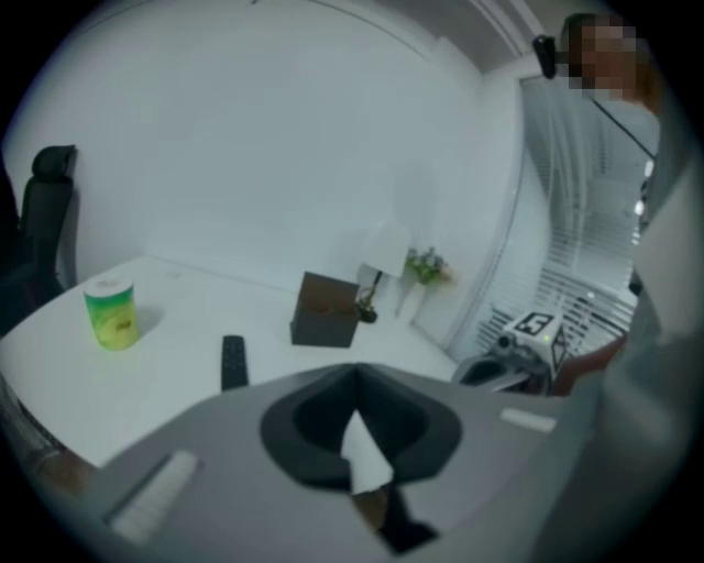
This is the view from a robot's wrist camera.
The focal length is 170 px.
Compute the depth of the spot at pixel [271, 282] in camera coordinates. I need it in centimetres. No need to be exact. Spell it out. fifty-eight centimetres
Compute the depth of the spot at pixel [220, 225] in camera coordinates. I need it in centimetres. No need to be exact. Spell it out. forty-six centimetres
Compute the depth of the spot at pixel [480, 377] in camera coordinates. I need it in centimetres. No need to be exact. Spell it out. eighteen centimetres
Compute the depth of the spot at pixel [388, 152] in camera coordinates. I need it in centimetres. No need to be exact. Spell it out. fifty-six centimetres
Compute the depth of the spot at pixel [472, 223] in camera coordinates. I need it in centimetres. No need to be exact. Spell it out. sixty-four centimetres
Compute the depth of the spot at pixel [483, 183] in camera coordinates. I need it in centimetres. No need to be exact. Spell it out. sixty centimetres
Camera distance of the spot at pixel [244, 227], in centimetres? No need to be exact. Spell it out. forty-nine centimetres
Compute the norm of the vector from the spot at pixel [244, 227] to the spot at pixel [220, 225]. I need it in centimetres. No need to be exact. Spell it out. nine centimetres
